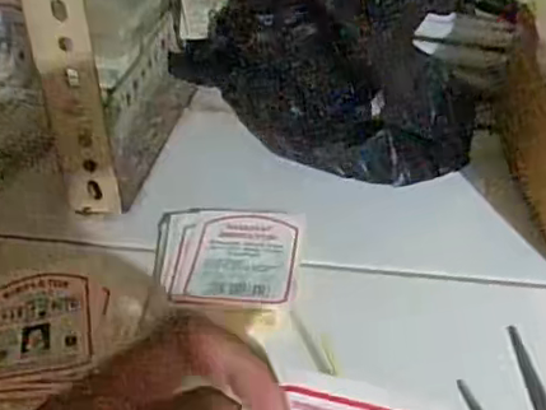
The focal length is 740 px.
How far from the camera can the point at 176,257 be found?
40.7 cm

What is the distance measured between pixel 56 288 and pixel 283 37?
9.15 inches

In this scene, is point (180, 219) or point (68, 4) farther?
point (180, 219)

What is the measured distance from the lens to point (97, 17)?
0.528 m

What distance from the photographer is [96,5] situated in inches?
20.76

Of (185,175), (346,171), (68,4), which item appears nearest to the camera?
(68,4)

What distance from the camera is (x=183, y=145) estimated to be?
574 millimetres

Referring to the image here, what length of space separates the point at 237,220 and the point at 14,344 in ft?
0.454

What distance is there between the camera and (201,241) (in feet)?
1.366

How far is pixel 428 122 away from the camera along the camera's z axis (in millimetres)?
473

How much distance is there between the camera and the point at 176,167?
0.572 metres

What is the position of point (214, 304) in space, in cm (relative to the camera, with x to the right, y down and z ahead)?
(-3.0, 5.1, 37.7)

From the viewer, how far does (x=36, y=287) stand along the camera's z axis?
40.0cm

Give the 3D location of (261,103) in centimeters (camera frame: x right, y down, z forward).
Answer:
(-0.8, -7.0, 51.0)

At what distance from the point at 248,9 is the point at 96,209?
0.614 feet

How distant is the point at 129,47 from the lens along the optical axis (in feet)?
1.810

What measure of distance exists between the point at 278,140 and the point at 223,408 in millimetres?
290

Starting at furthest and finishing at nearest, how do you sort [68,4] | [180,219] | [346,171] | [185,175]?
[185,175]
[346,171]
[180,219]
[68,4]

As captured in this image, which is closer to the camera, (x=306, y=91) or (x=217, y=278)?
(x=217, y=278)

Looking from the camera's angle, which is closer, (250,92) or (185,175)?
(250,92)

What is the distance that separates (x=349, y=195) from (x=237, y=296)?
0.255 meters

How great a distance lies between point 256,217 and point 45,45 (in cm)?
15.1

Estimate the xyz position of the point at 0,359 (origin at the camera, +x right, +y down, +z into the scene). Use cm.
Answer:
(-13.3, 7.6, 35.9)
